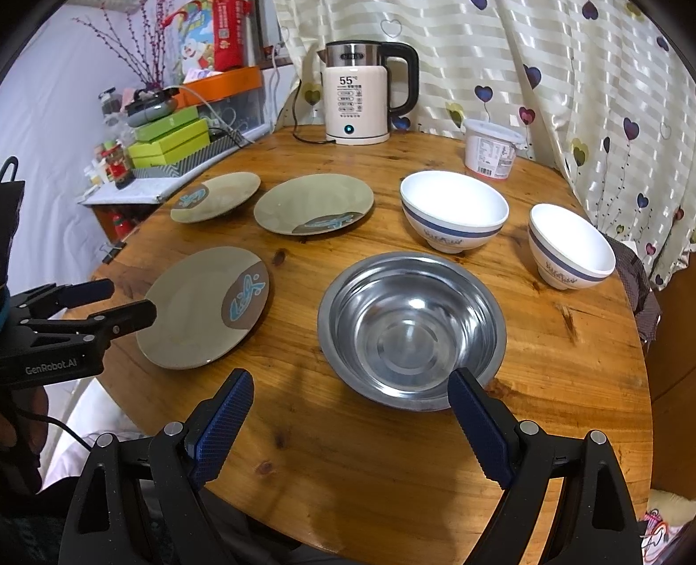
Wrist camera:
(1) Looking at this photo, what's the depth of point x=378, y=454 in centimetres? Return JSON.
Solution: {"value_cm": 14.8}
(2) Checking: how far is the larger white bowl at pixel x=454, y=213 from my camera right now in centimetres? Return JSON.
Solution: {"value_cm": 27.9}
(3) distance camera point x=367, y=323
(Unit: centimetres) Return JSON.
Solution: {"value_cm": 21.2}
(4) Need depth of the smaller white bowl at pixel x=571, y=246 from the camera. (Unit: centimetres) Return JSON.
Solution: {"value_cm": 23.3}
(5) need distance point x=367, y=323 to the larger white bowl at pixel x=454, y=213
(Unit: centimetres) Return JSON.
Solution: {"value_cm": 16.4}
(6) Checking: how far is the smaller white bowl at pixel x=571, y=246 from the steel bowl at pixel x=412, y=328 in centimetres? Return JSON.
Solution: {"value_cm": 22.2}
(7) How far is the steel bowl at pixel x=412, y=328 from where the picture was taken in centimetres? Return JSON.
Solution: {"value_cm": 21.1}
